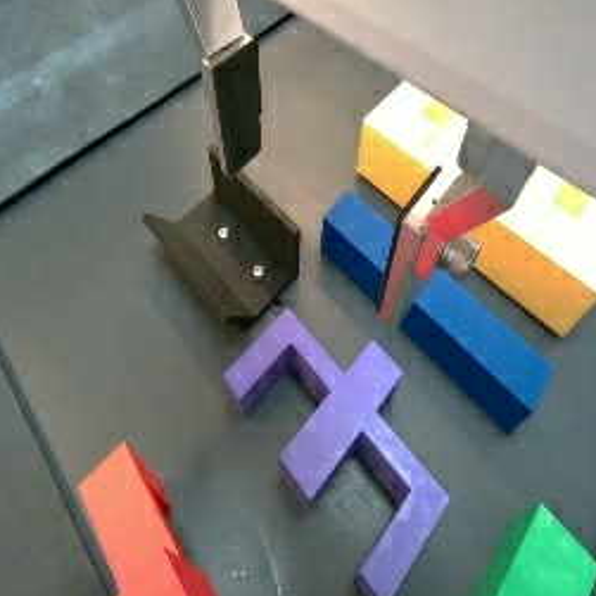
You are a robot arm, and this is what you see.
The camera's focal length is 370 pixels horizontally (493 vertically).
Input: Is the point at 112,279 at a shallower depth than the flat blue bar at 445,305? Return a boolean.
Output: False
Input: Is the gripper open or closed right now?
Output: It's open.
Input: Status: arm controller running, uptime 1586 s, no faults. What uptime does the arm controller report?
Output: The arm controller reports an uptime of 1586 s.
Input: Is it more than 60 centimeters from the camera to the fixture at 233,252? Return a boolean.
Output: False
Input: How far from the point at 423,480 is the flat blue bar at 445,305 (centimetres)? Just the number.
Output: 10.7
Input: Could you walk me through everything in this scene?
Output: Several brightly coloured blocks lie on a dark grey surface, including a purple one with bent arms, a long blue bar, a yellow piece, and red and green pieces at the bottom edge. A black angled bracket with two screws sits near the middle. Gripper fingers reach in from the top and right, with one finger in front of the blue bar.
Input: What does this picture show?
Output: It shows a robot gripper above a dark surface with colourful geometric blocks and a black bracket on it.
